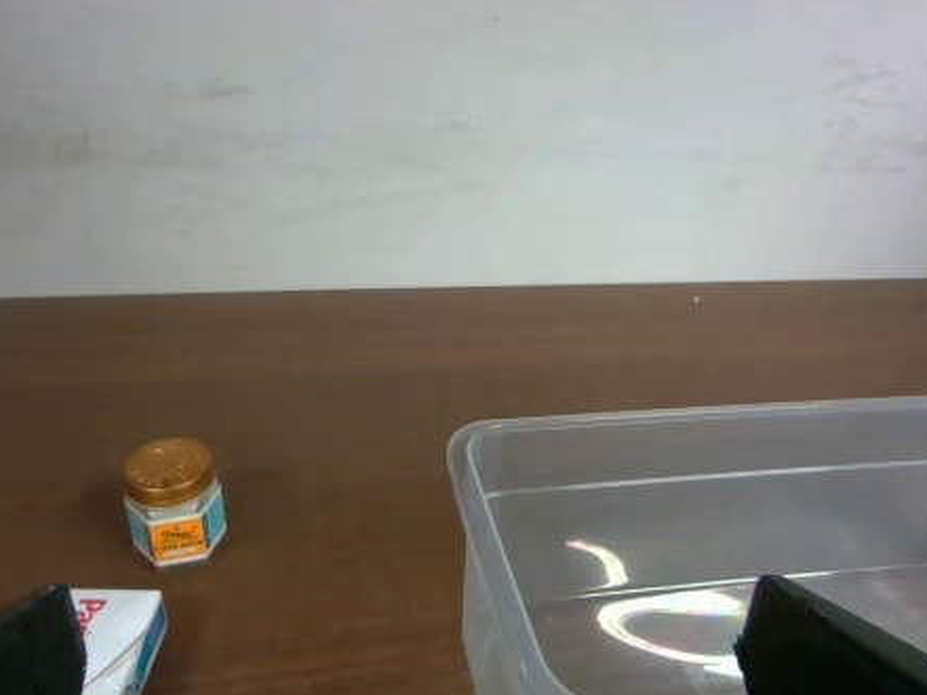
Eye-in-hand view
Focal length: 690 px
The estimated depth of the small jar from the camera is 12.0 in.
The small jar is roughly 1.6 in across.
